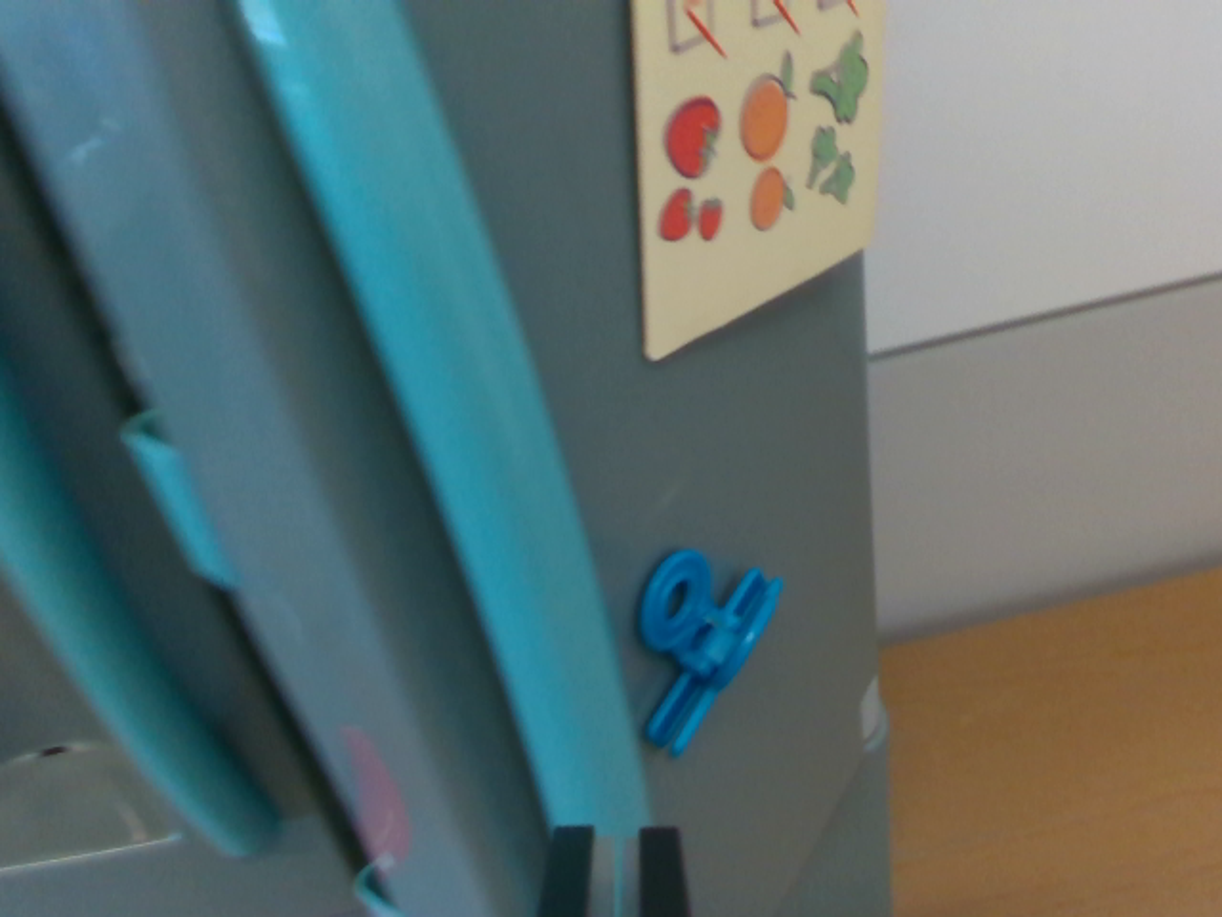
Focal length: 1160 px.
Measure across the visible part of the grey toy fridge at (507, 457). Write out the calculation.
Actual size ≈ 19.3 cm
Edges: (61, 463), (867, 453)
Apparent size = √((867 - 61)² + (463 - 453)²) = 806 px
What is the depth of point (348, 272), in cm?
14.9
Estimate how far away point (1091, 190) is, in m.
0.49
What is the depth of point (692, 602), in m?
0.25
